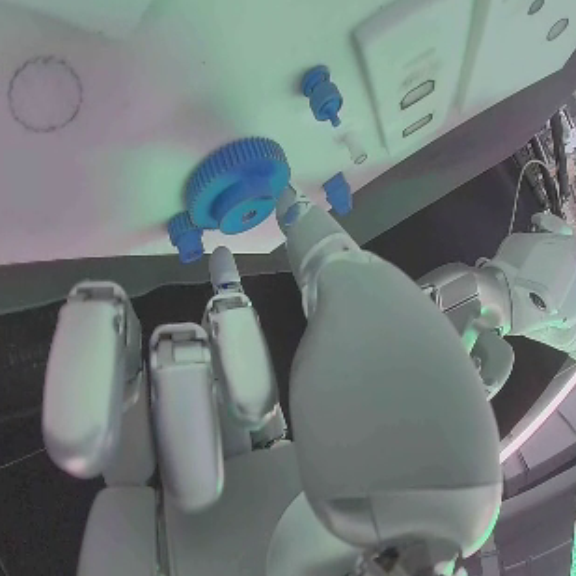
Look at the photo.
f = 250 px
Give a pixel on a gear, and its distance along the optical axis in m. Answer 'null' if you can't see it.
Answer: (241,187), 0.122 meters
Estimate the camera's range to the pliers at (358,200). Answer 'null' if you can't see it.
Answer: null
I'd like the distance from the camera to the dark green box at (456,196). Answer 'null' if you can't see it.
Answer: null
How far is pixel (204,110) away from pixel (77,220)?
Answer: 0.076 meters
